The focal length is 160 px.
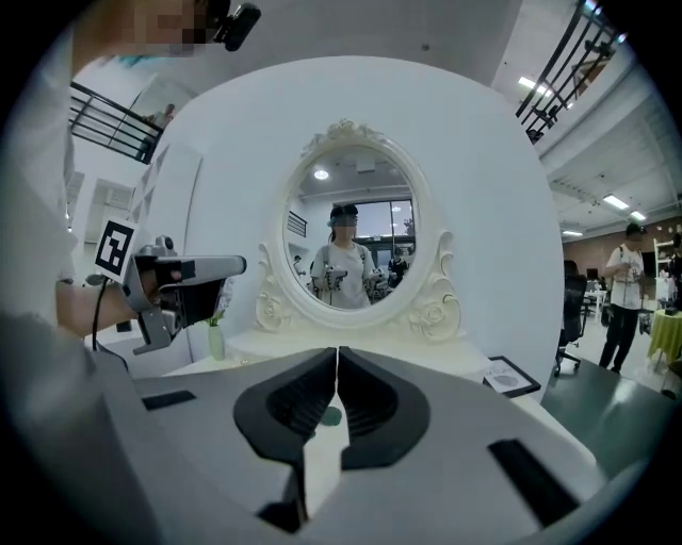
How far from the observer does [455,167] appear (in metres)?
0.41

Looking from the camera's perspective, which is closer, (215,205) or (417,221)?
(417,221)

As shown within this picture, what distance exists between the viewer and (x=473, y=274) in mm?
402

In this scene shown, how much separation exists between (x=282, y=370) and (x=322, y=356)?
27mm

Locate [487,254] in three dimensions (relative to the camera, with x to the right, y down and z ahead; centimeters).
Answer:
(44.6, -4.8, 39.7)

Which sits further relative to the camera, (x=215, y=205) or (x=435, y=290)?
(x=215, y=205)

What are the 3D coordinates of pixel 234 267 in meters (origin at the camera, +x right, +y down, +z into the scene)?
(-0.135, -0.004, 0.179)

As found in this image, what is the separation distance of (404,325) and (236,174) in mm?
946

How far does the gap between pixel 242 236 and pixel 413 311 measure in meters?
0.69

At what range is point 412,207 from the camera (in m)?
0.47

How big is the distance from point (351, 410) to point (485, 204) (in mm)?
634

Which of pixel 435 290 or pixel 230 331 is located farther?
pixel 230 331

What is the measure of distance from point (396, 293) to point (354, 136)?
541mm

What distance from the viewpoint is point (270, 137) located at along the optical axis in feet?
1.87

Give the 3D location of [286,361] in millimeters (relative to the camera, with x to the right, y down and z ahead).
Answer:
(-32, 51, 81)

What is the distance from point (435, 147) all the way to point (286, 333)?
0.82 meters

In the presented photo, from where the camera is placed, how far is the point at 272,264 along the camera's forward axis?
0.53 meters

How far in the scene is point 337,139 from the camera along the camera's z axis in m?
0.48

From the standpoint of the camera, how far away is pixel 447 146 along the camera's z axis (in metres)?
0.42

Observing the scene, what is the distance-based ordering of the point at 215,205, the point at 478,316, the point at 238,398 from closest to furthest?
1. the point at 238,398
2. the point at 478,316
3. the point at 215,205

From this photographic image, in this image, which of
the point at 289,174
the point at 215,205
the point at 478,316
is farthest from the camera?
the point at 215,205

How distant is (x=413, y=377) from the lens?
66 millimetres

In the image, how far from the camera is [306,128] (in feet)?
1.71
